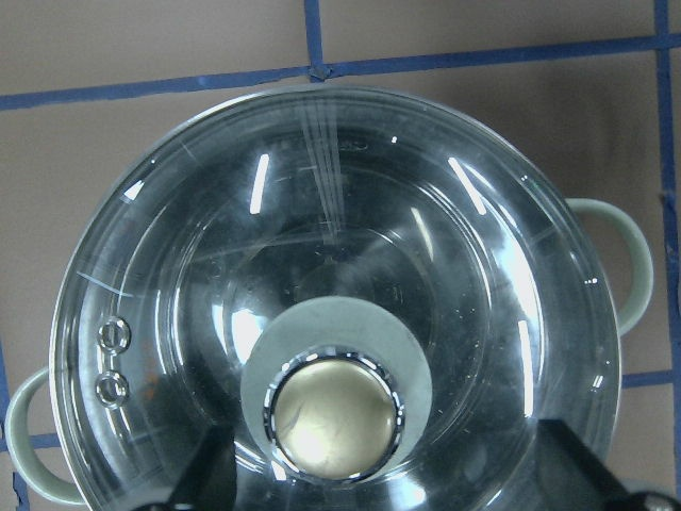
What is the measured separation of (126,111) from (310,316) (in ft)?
0.79

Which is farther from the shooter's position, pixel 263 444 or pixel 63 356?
pixel 63 356

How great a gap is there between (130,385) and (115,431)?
0.067ft

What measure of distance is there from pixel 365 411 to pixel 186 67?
277mm

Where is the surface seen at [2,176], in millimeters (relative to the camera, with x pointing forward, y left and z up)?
(337, 236, 54)

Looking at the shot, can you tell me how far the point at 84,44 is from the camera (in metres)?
0.33

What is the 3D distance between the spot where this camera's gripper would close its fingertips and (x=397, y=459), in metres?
0.02

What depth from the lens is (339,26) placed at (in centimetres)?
33.5

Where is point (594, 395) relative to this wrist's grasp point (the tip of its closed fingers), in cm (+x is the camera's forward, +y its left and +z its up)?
(5.5, -9.8, -0.3)

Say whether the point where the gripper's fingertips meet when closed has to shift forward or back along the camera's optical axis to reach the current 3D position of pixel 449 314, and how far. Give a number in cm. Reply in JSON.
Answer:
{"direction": "forward", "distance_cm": 8.2}

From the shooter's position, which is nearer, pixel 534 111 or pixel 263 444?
pixel 263 444

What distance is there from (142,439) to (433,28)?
0.30 meters

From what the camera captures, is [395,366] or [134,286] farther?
[134,286]

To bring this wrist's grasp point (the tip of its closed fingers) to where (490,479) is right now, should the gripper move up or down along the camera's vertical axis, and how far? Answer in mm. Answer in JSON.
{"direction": "down", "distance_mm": 50}

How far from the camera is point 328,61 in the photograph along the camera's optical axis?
13.24 inches

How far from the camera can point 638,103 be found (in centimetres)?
34.2

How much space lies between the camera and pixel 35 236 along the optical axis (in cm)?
34.1

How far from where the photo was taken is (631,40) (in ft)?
1.11

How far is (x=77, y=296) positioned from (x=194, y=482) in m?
0.13

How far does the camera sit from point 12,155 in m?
0.34

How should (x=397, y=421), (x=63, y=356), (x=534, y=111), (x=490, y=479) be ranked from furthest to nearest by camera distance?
(x=534, y=111) > (x=490, y=479) > (x=63, y=356) > (x=397, y=421)

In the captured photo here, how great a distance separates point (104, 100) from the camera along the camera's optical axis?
1.097ft

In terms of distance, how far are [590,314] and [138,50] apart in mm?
319

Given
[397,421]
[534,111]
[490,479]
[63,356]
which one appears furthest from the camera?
[534,111]

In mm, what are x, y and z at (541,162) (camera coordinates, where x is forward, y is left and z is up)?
(344, -137, 65)

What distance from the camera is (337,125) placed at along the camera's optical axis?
0.21 metres

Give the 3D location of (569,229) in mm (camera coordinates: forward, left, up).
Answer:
(208, -95, 11)
